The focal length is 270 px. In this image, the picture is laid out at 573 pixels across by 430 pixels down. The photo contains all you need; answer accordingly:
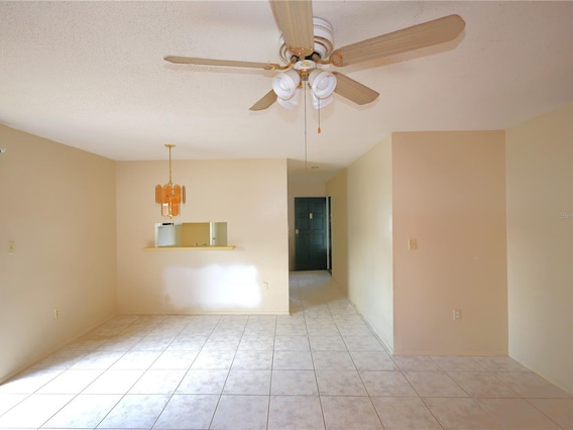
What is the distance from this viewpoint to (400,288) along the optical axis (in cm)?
291

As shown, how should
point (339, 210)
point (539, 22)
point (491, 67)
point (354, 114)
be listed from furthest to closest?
1. point (339, 210)
2. point (354, 114)
3. point (491, 67)
4. point (539, 22)

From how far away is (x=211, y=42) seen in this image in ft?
4.31

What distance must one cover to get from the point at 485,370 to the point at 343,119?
267 centimetres

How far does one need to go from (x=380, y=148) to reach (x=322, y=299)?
9.31ft

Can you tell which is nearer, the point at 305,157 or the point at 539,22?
the point at 539,22

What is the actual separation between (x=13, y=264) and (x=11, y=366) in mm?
932

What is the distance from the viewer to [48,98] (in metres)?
1.85

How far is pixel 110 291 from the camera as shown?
3897 millimetres

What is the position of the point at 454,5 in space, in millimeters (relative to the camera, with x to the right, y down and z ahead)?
(677, -850, 1148)

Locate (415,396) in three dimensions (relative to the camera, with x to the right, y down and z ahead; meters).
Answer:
(1.02, 1.45, 2.26)

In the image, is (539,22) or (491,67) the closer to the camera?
(539,22)

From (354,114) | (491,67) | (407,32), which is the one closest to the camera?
(407,32)

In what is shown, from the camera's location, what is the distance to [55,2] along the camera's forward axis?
103cm

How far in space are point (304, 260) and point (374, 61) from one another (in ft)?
20.2

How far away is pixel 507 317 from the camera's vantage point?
291cm

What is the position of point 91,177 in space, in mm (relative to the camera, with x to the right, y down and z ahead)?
(-2602, -504, 3514)

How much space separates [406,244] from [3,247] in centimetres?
382

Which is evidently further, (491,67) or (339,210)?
(339,210)

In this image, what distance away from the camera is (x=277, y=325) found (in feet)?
12.1

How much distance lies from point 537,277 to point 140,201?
476 centimetres

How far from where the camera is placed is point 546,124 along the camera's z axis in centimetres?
245

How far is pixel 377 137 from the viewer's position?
3072 millimetres
